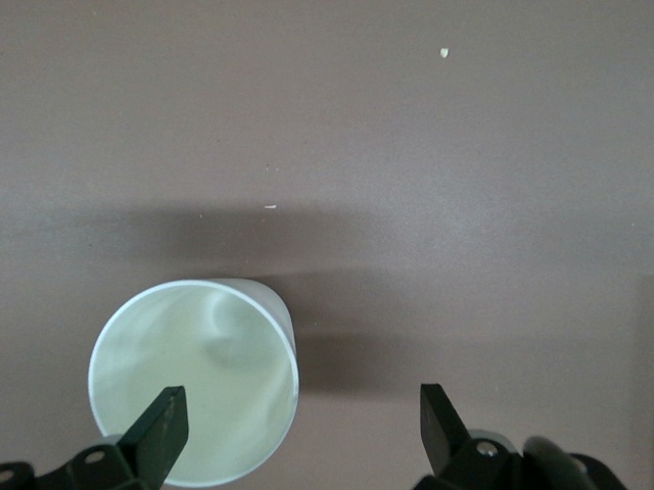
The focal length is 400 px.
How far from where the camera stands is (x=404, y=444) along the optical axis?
22.3cm

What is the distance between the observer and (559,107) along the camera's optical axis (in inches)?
8.43

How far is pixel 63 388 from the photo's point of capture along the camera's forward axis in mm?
223

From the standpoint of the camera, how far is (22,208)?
219mm

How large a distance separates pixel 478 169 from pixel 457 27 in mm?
78

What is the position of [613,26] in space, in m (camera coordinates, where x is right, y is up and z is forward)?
(0.153, 0.119, 0.212)

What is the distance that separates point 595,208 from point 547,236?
0.031 meters

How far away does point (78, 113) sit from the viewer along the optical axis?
21.6 cm

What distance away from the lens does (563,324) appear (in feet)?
0.720

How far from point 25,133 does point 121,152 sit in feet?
0.179

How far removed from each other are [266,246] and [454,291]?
0.351 ft

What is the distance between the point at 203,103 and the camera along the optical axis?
21.5 centimetres

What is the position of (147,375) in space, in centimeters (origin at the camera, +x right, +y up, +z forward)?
(-8.0, -5.7, 17.3)

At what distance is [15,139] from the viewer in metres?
0.217

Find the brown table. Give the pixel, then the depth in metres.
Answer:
(429, 142), 0.215 metres
